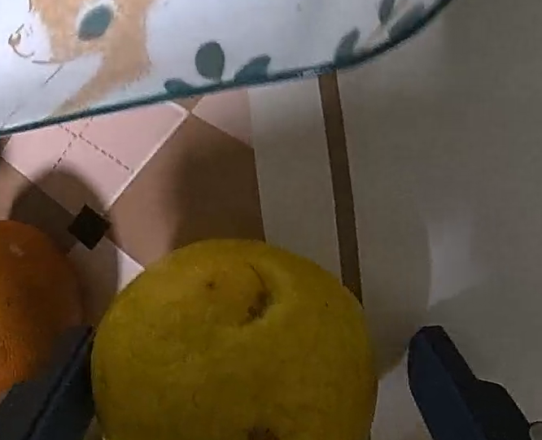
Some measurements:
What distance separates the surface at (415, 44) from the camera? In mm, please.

115 millimetres

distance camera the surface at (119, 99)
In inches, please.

4.4 inches

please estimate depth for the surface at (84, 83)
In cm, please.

12.6 centimetres

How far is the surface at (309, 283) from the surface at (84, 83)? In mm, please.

81 millimetres

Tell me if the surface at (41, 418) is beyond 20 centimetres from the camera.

no

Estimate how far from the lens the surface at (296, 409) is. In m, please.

0.085 metres

